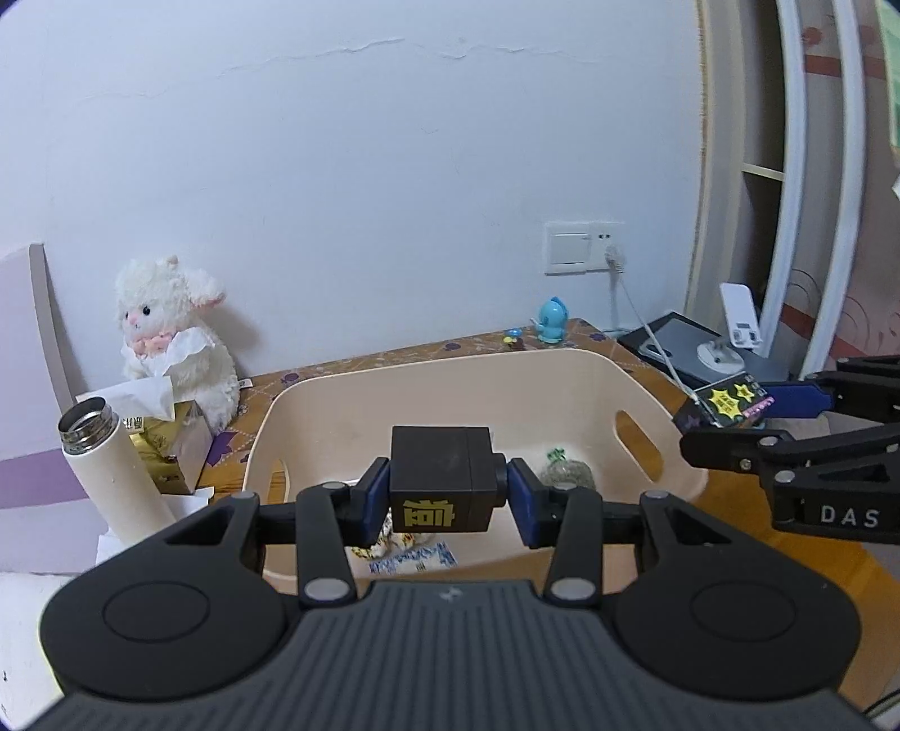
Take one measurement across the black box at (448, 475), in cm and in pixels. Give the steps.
Physical span ≈ 4.0 cm
Endpoints: (448, 427), (448, 532)
Span in pixels = 532 - 427 = 105 px
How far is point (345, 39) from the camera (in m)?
0.413
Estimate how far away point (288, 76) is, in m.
0.414
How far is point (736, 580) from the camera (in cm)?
5.5
